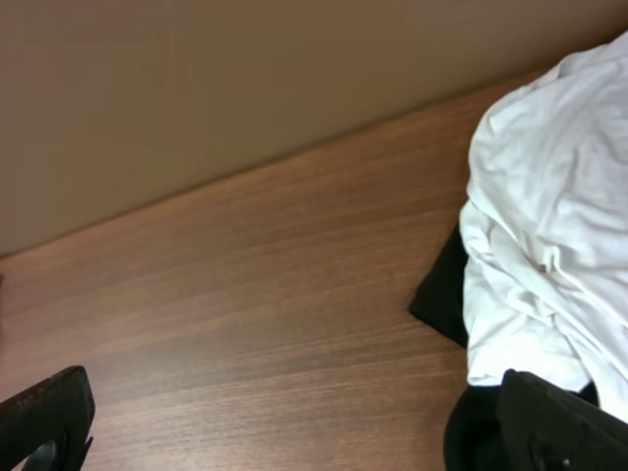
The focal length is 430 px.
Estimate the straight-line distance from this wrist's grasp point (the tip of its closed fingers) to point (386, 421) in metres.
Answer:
0.25

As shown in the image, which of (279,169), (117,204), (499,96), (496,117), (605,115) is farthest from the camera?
(117,204)

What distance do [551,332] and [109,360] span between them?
407 millimetres

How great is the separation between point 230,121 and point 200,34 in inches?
3.92

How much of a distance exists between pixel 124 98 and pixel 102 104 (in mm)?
21

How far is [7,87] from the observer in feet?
1.14

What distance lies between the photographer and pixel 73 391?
85 millimetres

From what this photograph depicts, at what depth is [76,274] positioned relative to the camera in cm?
51.6

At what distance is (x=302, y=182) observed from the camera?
448mm

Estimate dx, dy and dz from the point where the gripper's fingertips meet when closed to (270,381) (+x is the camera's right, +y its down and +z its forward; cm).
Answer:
(-3.5, 9.0, 26.8)

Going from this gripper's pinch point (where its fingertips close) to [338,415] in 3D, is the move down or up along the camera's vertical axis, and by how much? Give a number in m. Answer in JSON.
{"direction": "down", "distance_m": 0.105}

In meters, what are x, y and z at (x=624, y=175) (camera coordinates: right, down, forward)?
(0.231, -0.044, 0.318)

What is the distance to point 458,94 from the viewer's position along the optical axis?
42.4cm

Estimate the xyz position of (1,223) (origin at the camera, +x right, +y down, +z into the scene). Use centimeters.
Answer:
(-39.0, -1.6, 51.7)

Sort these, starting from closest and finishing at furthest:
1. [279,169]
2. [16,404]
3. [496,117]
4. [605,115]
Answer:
[16,404]
[605,115]
[496,117]
[279,169]

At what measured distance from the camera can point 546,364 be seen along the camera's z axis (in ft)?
0.86

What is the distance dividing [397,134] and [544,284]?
0.21 m

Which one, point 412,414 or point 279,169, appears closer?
point 412,414

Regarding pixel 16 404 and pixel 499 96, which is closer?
pixel 16 404

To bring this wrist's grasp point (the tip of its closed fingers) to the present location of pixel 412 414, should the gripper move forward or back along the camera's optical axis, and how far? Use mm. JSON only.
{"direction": "forward", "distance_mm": 217}

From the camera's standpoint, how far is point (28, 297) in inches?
20.93

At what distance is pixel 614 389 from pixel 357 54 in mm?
305

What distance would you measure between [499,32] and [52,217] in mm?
533

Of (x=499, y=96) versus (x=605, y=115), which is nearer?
(x=605, y=115)

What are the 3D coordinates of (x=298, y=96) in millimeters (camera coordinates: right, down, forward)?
(-14, -132, 401)

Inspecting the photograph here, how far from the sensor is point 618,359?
248 millimetres

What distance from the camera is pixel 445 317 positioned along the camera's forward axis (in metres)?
0.32
